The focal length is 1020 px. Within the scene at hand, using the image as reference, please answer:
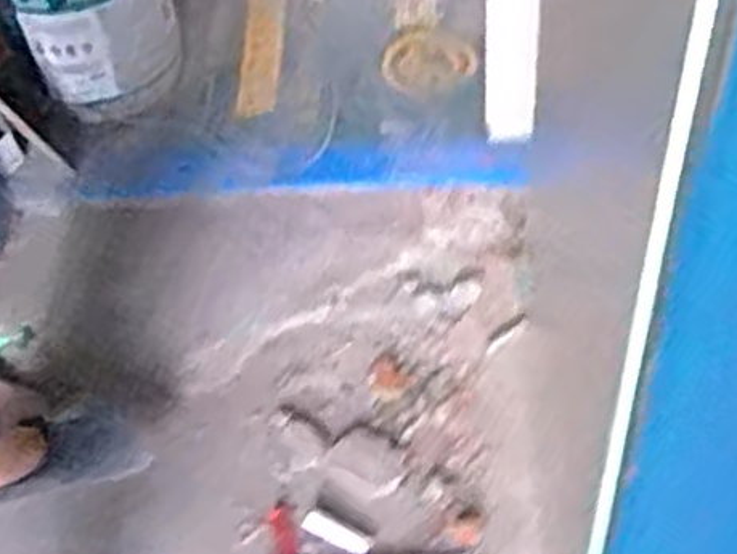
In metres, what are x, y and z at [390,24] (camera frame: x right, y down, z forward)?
(0.034, -0.379, 1.642)

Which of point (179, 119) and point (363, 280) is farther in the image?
point (179, 119)

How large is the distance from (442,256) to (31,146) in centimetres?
60.8

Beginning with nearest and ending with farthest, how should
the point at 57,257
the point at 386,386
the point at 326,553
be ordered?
1. the point at 326,553
2. the point at 386,386
3. the point at 57,257

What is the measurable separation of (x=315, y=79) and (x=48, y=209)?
436mm

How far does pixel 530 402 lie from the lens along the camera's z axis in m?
1.230

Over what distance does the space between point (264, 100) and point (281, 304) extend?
356 mm

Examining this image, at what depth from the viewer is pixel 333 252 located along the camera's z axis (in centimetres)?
141.3

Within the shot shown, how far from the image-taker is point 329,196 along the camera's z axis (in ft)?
4.789

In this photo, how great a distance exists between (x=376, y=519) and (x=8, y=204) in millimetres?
699

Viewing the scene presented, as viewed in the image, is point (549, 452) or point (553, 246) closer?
point (549, 452)

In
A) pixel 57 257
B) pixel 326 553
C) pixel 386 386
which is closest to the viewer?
pixel 326 553

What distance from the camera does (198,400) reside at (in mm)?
1296

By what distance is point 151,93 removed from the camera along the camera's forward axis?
1.587 meters

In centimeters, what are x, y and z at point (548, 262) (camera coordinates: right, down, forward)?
(23.1, -1.6, 133.0)

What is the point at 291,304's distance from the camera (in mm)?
1376

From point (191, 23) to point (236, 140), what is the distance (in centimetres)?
30.9

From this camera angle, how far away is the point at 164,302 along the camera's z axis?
1400 mm

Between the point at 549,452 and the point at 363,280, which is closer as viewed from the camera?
the point at 549,452

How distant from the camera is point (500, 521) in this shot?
1.129 meters

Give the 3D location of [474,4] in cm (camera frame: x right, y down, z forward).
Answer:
(16.1, -40.8, 163.9)

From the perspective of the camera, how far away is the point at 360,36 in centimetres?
162.6

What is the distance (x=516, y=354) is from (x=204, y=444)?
40.4cm
